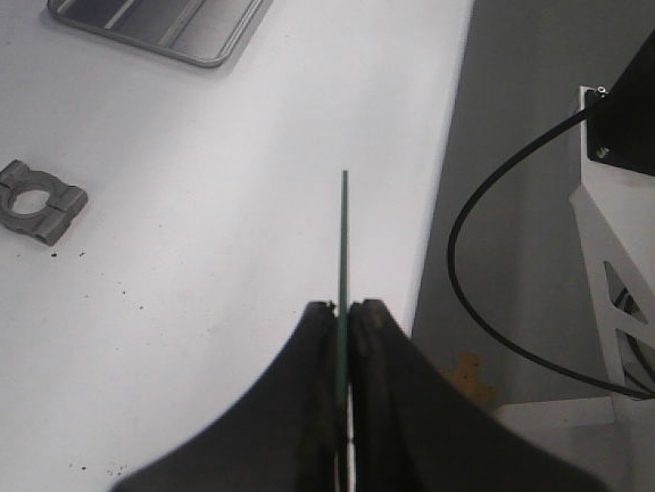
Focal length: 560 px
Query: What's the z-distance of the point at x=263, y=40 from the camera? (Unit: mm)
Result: 457 mm
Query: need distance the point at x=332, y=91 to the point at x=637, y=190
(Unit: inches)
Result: 9.9 in
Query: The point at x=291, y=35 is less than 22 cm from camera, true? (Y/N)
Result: N
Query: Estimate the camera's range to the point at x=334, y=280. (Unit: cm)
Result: 35.1 cm
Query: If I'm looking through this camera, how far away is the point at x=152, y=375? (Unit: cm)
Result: 30.8 cm
